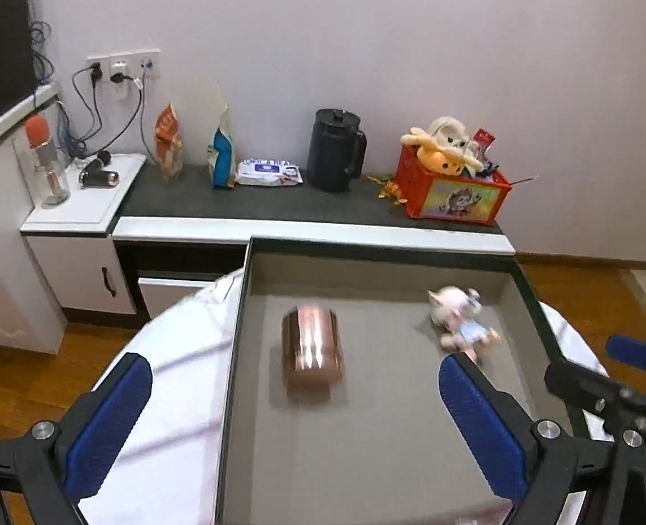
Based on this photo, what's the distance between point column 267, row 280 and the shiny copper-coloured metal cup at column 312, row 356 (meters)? 0.111
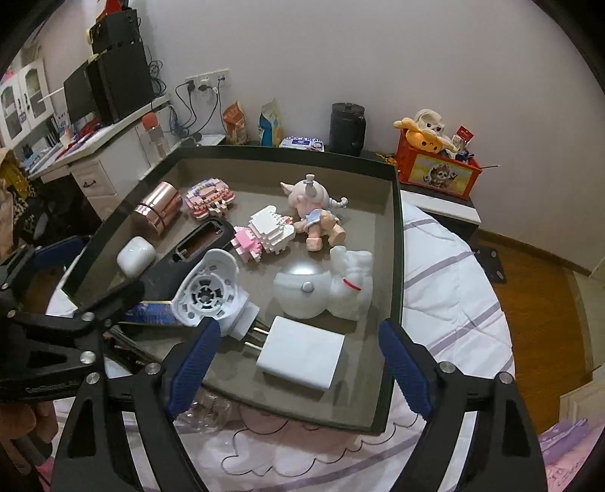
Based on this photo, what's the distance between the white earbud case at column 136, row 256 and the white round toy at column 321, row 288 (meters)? 0.188
